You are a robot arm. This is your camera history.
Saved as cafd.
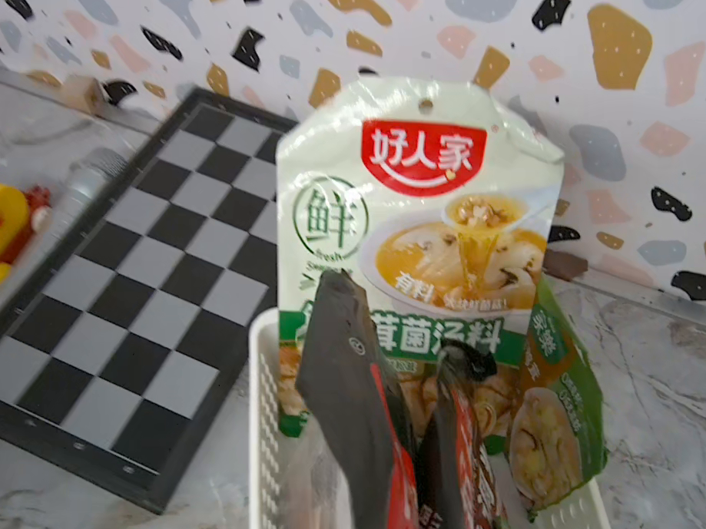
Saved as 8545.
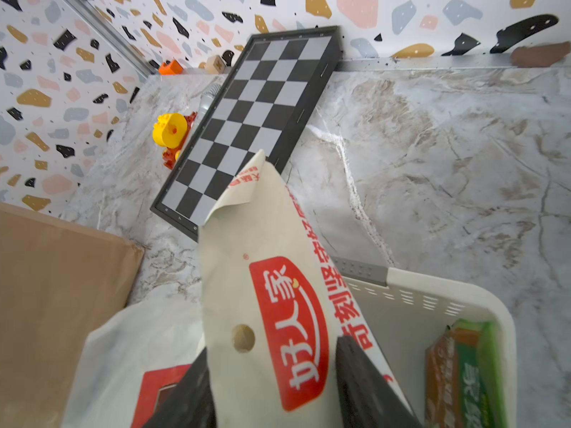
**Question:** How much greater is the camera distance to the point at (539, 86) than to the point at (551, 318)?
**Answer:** 59 mm

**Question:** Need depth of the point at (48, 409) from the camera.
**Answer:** 309 mm

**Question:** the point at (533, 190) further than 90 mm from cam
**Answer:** yep

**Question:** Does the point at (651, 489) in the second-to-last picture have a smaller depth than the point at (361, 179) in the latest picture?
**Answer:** nope

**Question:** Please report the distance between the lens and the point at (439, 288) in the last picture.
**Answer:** 153 mm

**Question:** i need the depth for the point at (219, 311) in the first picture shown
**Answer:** 419 mm

